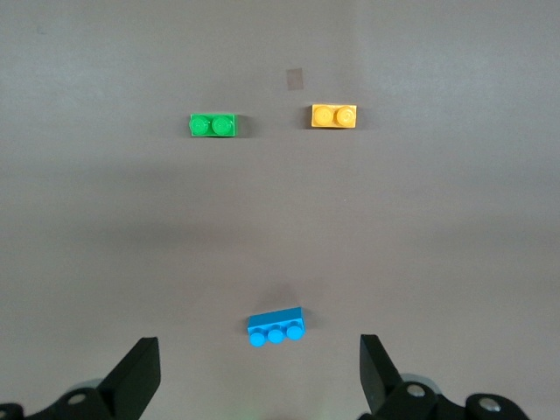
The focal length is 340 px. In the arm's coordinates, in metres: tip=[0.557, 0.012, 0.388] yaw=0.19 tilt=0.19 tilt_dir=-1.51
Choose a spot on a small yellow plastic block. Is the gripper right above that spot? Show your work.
Small yellow plastic block: at (329, 115)
Going straight down, the gripper lands at: (282, 184)
Offset right in the picture ≈ 0.070 m
Offset up in the picture ≈ 0.105 m
Picture right, in the arm's axes = (cos(yaw), sin(yaw)) = (cos(0.19), sin(0.19)) = (0.982, 0.189)
Picture up, in the arm's axes = (-sin(yaw), cos(yaw)) = (-0.189, 0.982)
Move = offset right × picture right + offset up × picture up = 0.070 × (0.982, 0.189) + 0.105 × (-0.189, 0.982) = (0.049, 0.116) m
Target = tip + move = (0.557, 0.012) + (0.049, 0.116) = (0.606, 0.128) m
Distance to move = √(0.049² + 0.116²) = 0.126 m
Lined up (within 0.02 m)? 0.126 ≥ 0.02, so no
